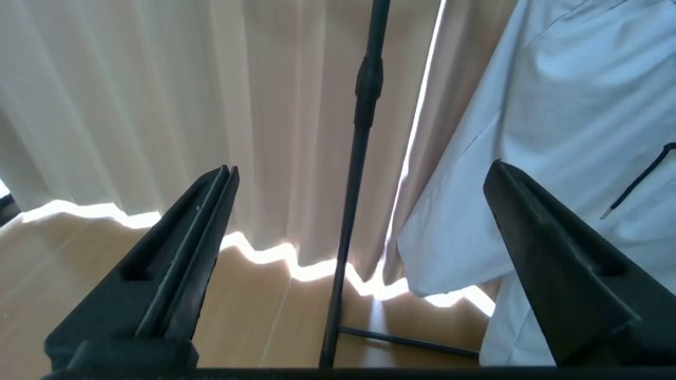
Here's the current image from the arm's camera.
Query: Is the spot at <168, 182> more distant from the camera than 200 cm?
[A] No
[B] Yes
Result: A
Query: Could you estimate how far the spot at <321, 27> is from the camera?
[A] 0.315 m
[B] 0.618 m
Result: B
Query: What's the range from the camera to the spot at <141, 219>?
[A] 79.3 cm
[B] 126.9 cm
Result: B
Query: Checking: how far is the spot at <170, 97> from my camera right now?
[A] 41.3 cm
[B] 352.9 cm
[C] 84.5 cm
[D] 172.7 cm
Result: C
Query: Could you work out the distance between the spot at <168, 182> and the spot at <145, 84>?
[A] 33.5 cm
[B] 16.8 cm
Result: A
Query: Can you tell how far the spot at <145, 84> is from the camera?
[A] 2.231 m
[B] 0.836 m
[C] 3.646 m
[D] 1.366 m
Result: B
